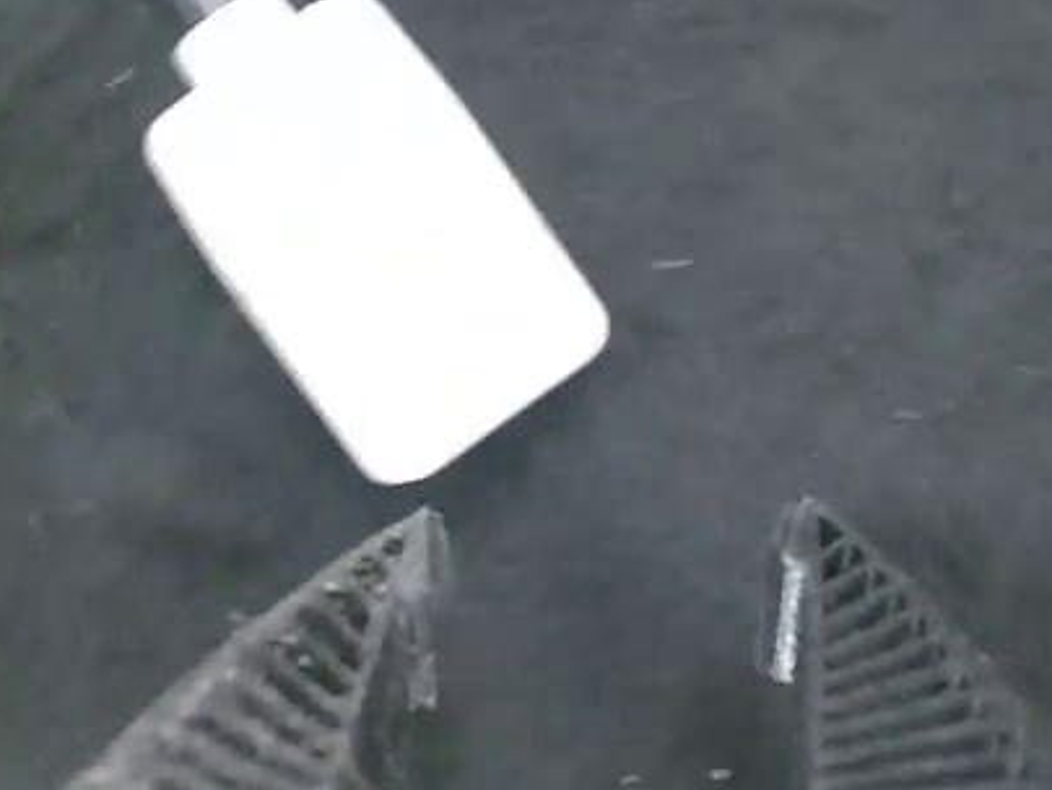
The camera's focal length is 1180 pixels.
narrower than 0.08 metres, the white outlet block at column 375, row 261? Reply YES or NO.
YES
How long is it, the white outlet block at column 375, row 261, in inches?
2 inches end to end.
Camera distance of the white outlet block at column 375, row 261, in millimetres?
Approximately 130 millimetres.
